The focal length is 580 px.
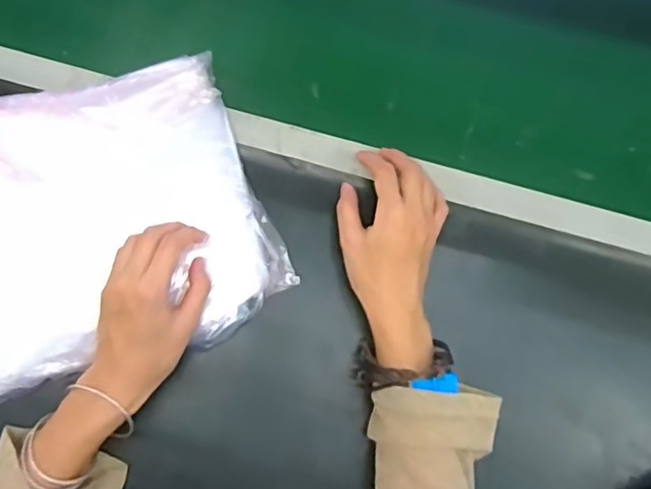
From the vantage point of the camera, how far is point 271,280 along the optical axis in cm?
50.7

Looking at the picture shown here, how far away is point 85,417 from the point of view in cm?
43.7

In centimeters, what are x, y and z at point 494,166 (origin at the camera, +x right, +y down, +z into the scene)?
(15.9, -7.8, 56.3)

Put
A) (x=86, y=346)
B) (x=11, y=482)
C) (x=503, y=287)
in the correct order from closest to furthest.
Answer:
(x=11, y=482) < (x=86, y=346) < (x=503, y=287)

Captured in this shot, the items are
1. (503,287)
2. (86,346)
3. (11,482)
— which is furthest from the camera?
(503,287)

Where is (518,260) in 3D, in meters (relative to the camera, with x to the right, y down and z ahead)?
(0.169, 0.010, 0.540)

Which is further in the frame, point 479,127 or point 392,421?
point 479,127

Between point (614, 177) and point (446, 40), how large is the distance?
220 millimetres

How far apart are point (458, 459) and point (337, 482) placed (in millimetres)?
98

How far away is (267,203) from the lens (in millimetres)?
532

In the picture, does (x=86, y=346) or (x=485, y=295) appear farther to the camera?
(x=485, y=295)

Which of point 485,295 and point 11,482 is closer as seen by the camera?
point 11,482

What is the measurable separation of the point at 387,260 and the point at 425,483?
0.530 feet

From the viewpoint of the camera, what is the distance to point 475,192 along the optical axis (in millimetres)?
560

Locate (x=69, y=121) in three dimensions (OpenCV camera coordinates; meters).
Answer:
(-0.223, -0.107, 0.475)

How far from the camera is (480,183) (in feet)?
1.841

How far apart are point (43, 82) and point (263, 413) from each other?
36.3cm

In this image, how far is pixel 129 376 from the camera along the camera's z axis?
0.441 metres

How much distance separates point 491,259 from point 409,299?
0.106m

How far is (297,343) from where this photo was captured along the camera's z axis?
0.530 m

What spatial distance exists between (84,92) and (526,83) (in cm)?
44.1

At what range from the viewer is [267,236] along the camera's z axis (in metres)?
0.518

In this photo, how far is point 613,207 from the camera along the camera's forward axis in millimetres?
570
